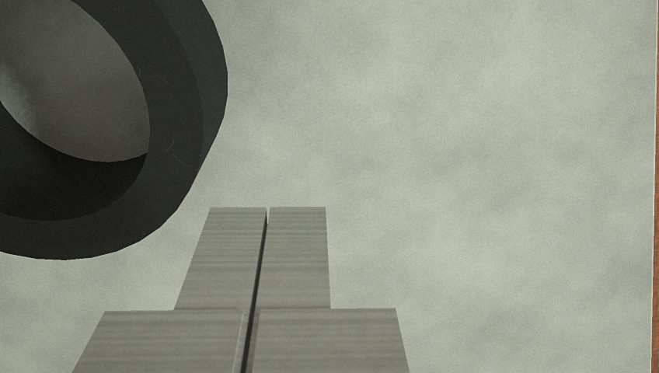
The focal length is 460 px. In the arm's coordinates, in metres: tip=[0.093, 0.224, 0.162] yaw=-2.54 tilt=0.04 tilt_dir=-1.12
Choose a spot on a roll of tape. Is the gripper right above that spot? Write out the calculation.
Roll of tape: pixel (95, 193)
Going straight down, the gripper lands at: (286, 120)
Offset right in the image ≈ -0.069 m
Offset up in the image ≈ -0.017 m
Image right, in the arm's axes = (cos(yaw), sin(yaw)) = (cos(-2.54), sin(-2.54)) = (-0.824, -0.566)
Image up, in the arm's axes = (-sin(yaw), cos(yaw)) = (0.566, -0.824)
Move = offset right * image right + offset up * image up = -0.069 * (-0.824, -0.566) + (-0.017) * (0.566, -0.824) = (0.047, 0.053) m
Goal = tip + move = (0.093, 0.224) + (0.047, 0.053) = (0.140, 0.277) m
Length of the move = sqrt(0.047^2 + 0.053^2) = 0.071 m
Lined up (within 0.02 m)? 0.071 >= 0.02, so no
